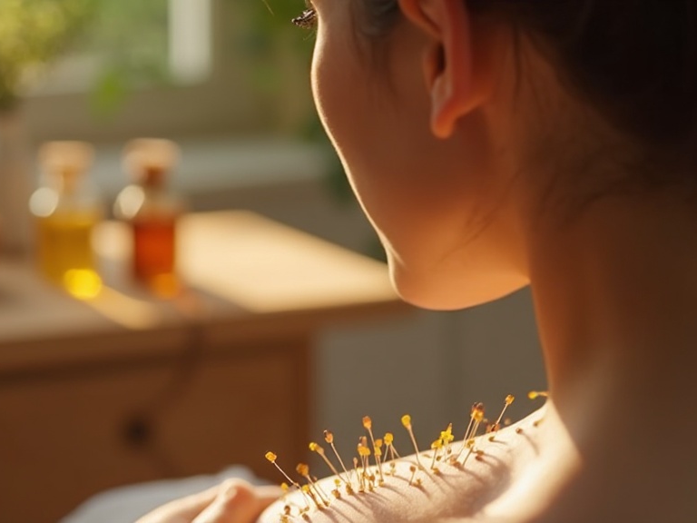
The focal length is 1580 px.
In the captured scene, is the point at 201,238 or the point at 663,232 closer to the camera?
the point at 663,232

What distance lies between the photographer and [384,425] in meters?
2.83

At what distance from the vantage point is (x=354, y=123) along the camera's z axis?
29.4 inches

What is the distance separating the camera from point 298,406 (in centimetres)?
208

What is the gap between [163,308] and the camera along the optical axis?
1.94 meters

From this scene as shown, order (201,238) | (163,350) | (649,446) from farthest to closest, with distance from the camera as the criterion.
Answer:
(201,238) > (163,350) > (649,446)

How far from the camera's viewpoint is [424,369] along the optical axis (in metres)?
2.88

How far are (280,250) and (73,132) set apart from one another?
2.46ft

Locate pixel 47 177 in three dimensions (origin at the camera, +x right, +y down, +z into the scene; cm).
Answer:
(-46, -13, 242)

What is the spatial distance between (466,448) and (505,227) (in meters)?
0.15

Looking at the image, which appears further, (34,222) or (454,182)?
(34,222)

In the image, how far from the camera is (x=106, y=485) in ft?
6.47

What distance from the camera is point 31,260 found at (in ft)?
7.23

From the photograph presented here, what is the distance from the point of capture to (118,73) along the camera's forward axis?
2.72 metres

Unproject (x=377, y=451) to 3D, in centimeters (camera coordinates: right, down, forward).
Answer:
(1, 10, 81)

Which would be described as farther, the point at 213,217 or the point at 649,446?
the point at 213,217

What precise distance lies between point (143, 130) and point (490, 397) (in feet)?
2.67

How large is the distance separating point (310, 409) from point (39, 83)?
0.99 meters

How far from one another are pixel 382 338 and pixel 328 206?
0.26 m

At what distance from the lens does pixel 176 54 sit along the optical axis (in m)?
2.98

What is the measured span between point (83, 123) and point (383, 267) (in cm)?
86

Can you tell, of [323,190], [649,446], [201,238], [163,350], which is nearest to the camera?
[649,446]

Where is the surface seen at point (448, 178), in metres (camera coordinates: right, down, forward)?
(0.05, -0.04, 0.72)
